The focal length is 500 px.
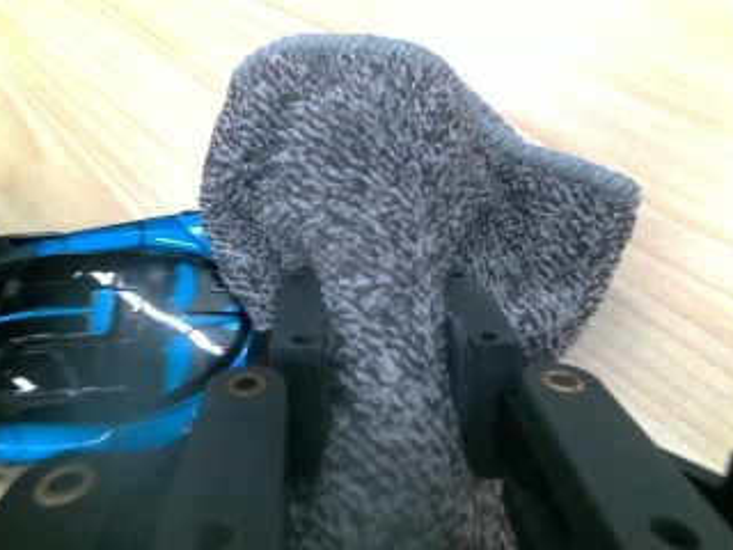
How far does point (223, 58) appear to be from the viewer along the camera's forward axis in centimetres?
19.5

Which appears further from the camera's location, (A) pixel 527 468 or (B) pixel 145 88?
(B) pixel 145 88

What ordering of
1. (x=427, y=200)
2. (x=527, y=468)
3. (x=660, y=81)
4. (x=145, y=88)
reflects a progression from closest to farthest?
(x=527, y=468)
(x=427, y=200)
(x=660, y=81)
(x=145, y=88)

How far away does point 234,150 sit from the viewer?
0.096 meters

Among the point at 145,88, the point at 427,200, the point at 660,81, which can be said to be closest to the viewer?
the point at 427,200

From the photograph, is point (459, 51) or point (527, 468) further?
point (459, 51)

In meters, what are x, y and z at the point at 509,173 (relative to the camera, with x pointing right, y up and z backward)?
(0.029, 0.021, -0.104)

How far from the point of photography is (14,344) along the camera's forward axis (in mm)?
108

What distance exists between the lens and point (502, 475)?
0.249 feet

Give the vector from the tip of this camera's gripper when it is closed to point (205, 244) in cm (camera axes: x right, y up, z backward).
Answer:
(-3.8, 1.4, -0.1)

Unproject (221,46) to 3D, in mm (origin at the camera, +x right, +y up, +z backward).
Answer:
(-59, 93, -198)

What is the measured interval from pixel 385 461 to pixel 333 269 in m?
0.032

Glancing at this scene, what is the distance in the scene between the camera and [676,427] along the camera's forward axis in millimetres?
122

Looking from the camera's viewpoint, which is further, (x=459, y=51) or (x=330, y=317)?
(x=459, y=51)

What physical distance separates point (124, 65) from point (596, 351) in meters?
0.204

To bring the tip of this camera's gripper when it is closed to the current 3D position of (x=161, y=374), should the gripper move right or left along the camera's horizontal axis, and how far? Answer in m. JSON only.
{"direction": "left", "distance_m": 0.046}

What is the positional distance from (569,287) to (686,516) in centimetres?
5.7

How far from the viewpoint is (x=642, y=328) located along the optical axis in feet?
0.437

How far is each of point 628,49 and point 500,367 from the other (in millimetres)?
154

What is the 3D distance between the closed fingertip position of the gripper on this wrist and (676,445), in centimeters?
7.9

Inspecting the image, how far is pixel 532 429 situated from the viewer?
0.065 m

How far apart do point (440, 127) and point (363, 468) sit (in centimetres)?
6.1

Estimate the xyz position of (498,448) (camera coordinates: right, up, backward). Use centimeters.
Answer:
(2.0, -2.6, -7.7)

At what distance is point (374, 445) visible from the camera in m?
0.072

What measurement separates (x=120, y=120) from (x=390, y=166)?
0.466 ft

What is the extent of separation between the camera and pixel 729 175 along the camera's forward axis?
15.1cm

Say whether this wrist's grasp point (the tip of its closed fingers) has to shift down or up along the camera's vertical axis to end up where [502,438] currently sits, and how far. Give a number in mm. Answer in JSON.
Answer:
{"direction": "down", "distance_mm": 18}
